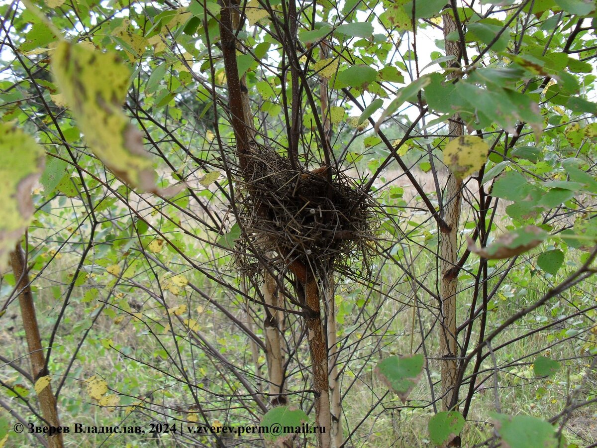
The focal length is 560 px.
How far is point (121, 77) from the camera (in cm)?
17.6
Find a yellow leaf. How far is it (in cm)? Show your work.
Location: (104, 110)
Opposite edges: (65, 42), (144, 190)
Apparent size = √((144 - 65)² + (190 - 42)²) = 168 px
Real size ≈ 5.0 cm
Distance = focal length · real size / apparent size = 560 · 5.0 / 168 = 16.7 cm
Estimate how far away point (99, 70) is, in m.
0.17
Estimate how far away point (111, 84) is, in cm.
17.3
